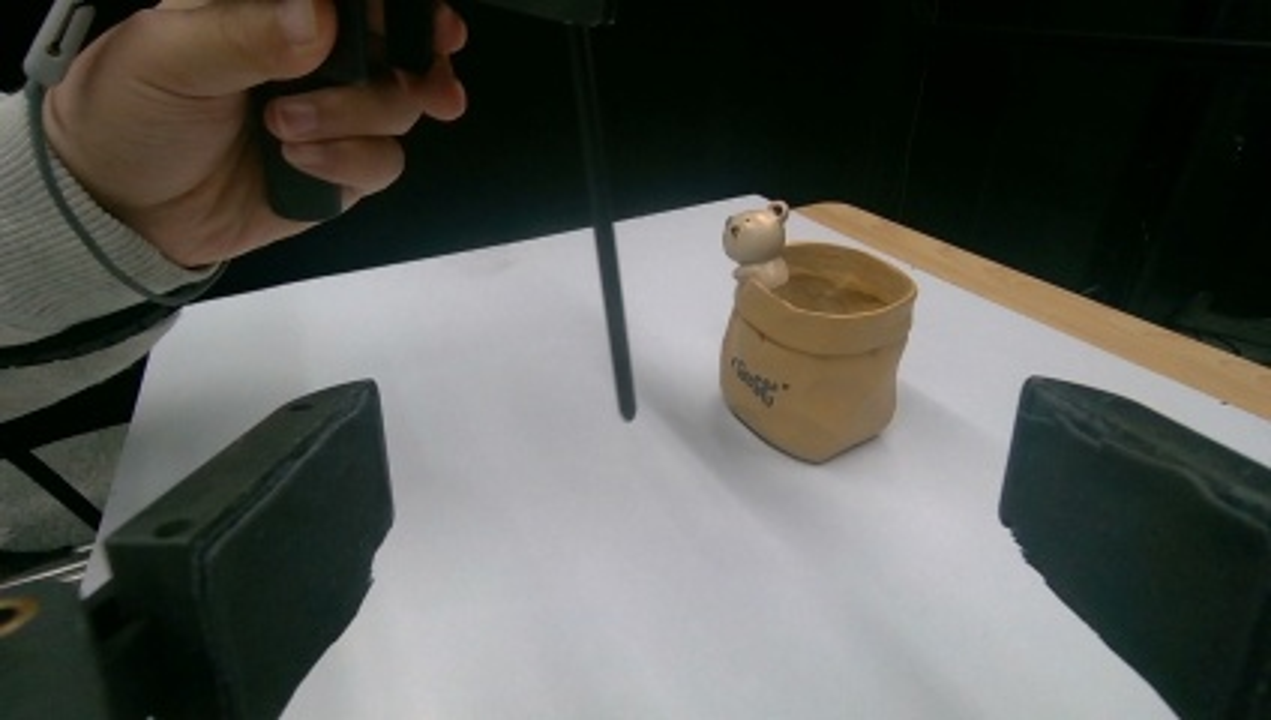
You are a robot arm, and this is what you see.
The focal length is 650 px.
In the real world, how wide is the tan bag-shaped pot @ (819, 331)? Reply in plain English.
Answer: Something like 7.5 cm.
